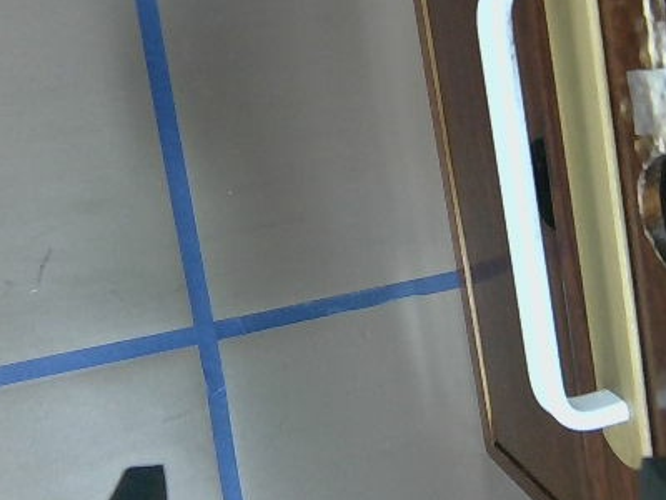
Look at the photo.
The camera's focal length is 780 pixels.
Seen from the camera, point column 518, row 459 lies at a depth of 0.43m.
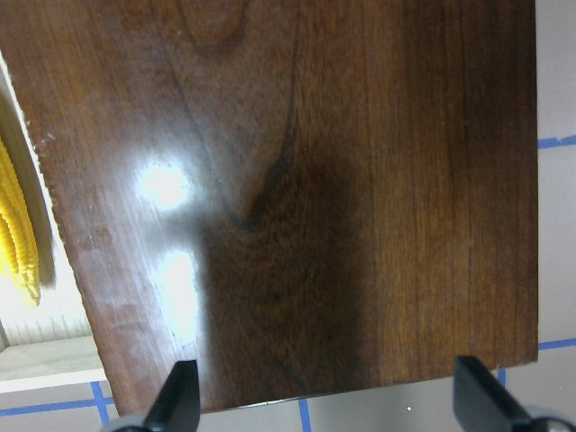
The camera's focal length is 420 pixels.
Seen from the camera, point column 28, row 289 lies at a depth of 0.32m.
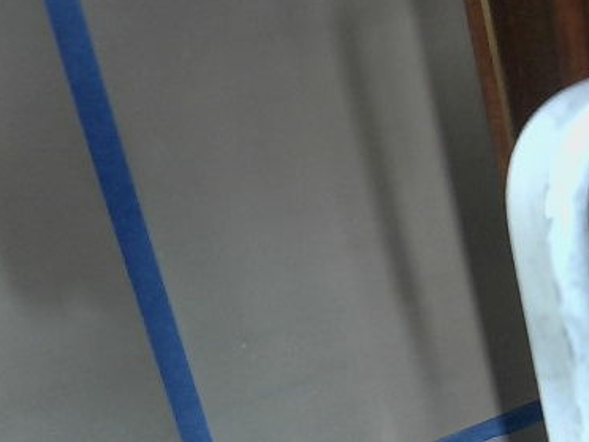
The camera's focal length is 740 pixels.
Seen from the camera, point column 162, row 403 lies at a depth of 0.27m.
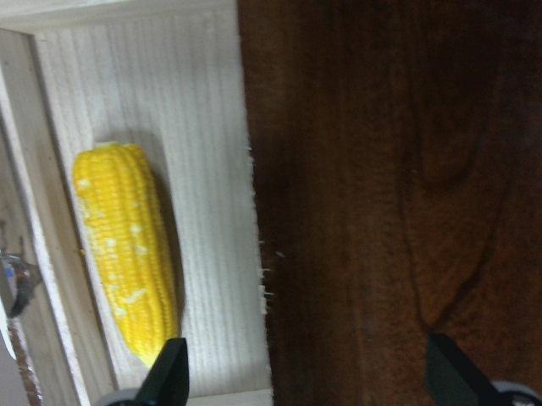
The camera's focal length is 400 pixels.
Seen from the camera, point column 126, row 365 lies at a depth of 0.34m.
